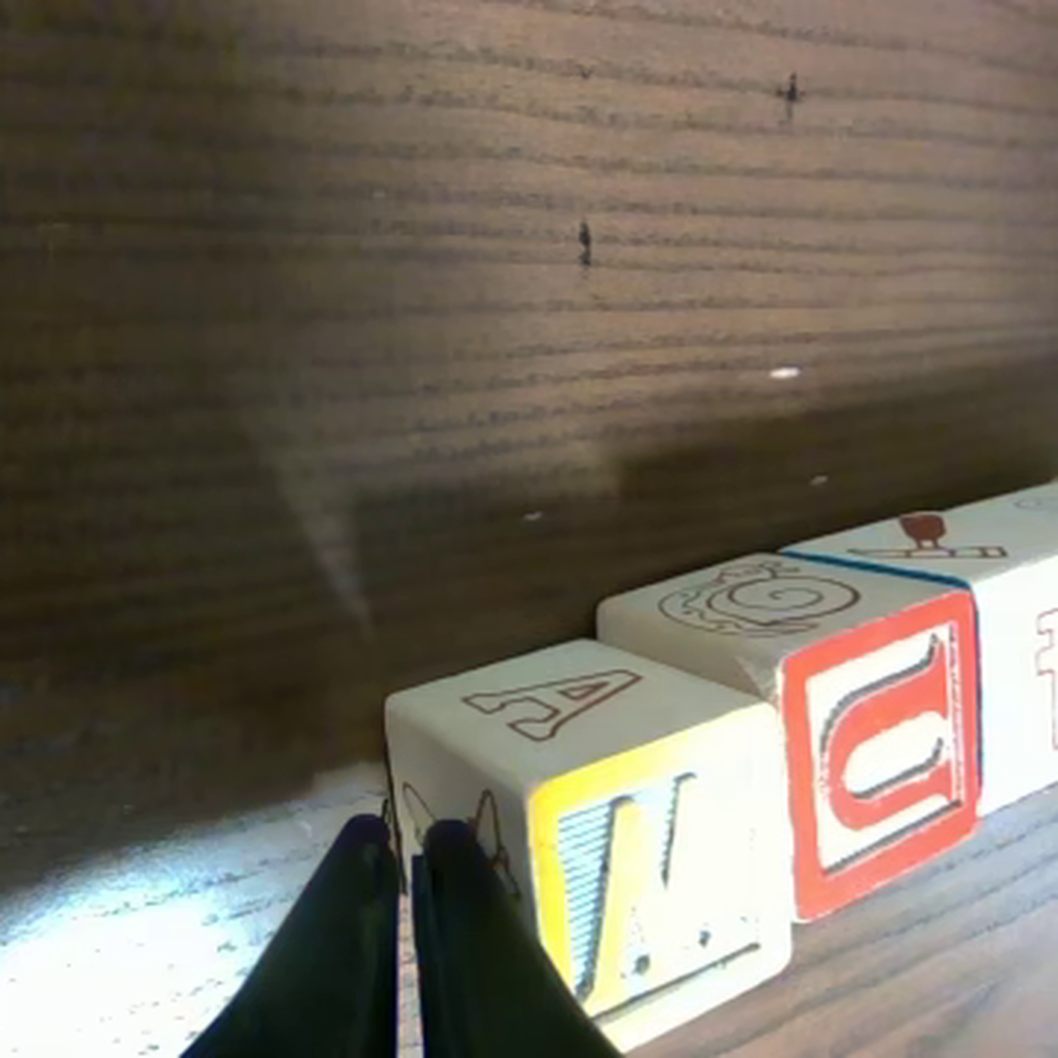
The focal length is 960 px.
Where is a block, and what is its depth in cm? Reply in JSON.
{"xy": [839, 642], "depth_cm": 9.8}
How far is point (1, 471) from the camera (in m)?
0.086
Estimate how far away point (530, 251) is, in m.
0.110
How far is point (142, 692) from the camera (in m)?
0.096
